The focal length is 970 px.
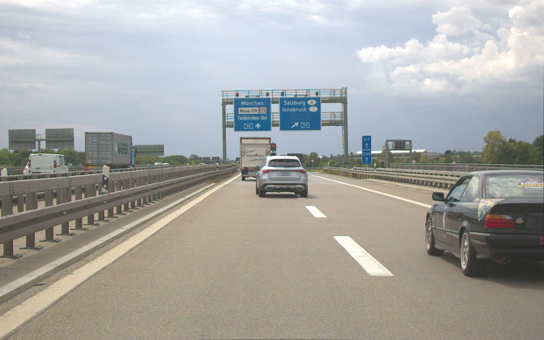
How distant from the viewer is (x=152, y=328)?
335 inches

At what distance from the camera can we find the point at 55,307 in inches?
376

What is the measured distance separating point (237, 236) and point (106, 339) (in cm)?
1016

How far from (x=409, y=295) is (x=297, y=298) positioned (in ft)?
4.22

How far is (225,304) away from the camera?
985 centimetres

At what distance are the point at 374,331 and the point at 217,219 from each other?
1439cm

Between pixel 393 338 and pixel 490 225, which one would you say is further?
pixel 490 225

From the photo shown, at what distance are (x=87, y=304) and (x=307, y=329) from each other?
258cm

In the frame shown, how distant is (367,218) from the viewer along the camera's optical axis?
23.5m

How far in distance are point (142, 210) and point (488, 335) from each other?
17.7 meters

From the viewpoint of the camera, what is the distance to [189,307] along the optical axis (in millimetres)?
9673

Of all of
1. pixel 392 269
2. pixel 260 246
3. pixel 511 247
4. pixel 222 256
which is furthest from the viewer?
pixel 260 246

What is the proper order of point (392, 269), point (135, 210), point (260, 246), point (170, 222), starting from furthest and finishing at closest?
point (135, 210)
point (170, 222)
point (260, 246)
point (392, 269)

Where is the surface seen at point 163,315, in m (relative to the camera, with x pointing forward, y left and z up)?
(9.22, 1.01, -1.41)

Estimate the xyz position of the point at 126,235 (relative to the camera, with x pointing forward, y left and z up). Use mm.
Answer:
(17756, 2635, -1257)

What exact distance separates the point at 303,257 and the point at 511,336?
645 cm

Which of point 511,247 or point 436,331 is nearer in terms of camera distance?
point 436,331

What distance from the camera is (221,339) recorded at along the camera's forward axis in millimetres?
7930

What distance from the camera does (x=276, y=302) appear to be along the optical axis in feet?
32.6

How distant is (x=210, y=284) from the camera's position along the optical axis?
11.3 metres

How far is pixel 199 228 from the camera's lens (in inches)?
783

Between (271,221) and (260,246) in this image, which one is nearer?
(260,246)

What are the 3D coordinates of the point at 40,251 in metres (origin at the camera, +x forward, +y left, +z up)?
(14.23, 3.37, -1.24)
